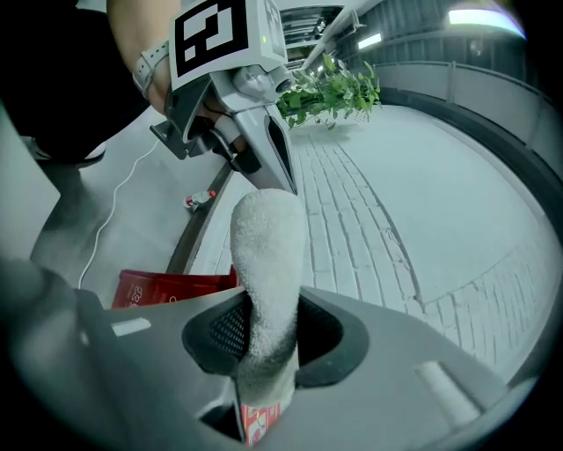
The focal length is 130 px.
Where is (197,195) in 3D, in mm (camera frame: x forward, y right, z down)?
(696, -485, -150)

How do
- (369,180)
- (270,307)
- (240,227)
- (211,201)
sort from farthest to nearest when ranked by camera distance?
(211,201) → (369,180) → (240,227) → (270,307)

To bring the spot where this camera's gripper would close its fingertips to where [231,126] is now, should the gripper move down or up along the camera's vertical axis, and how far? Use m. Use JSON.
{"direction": "up", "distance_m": 0.120}

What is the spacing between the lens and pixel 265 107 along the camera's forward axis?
0.339 ft

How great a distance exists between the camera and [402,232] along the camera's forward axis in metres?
0.376

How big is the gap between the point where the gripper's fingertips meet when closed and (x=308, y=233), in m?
0.408

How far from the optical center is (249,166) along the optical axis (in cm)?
10.4

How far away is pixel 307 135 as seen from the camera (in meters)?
1.179

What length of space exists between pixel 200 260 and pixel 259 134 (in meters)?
0.630

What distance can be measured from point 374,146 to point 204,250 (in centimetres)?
125.4

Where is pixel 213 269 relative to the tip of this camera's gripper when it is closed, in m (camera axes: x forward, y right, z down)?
(0.402, -0.277, 0.156)

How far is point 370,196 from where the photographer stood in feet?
1.687

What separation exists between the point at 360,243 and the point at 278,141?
0.425 m

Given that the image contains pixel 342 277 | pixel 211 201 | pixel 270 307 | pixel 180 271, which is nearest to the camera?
pixel 270 307

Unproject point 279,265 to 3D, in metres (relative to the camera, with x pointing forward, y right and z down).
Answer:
(0.082, -0.001, 0.028)

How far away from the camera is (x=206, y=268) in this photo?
51.7 cm

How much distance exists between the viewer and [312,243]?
1.531ft

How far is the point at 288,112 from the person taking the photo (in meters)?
0.935

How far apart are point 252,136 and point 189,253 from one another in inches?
26.03

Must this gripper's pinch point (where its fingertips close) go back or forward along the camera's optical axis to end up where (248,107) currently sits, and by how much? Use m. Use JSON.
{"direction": "back", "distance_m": 0.027}

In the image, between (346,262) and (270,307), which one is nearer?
(270,307)

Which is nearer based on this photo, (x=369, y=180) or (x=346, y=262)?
(x=346, y=262)

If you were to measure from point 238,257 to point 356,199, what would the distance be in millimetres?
584

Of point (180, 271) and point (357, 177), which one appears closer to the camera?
point (180, 271)

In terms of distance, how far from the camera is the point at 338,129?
1.123 meters

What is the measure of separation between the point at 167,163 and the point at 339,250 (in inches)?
37.96

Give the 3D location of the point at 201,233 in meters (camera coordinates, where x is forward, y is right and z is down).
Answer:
(0.629, -0.413, 0.069)
